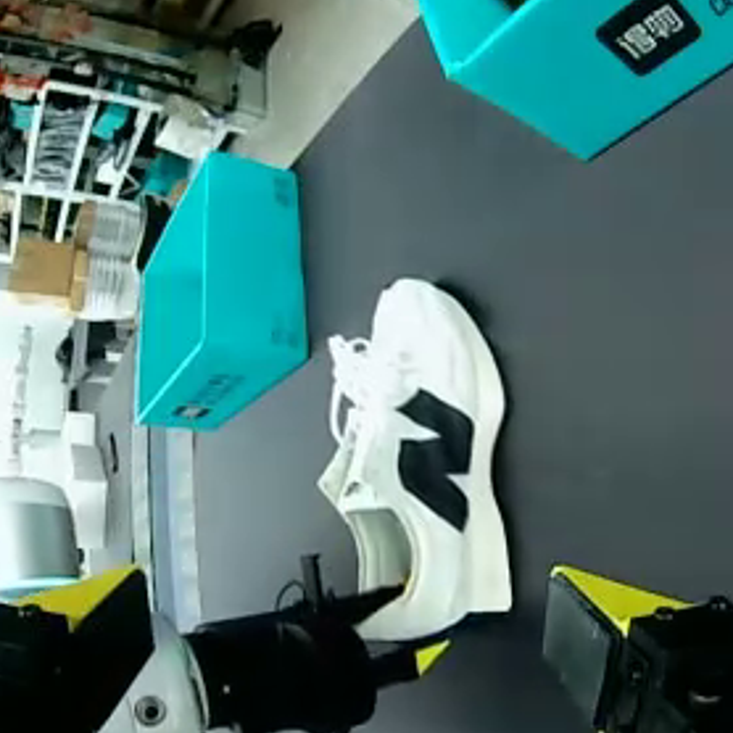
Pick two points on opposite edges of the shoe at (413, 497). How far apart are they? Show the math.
True size ≈ 27.1 cm
Opposite edges: (407, 280), (418, 638)
Size in pixels = √((418 - 407)² + (638 - 280)²) = 358 px
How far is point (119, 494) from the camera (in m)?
1.743
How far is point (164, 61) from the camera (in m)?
2.905
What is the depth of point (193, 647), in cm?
28.0
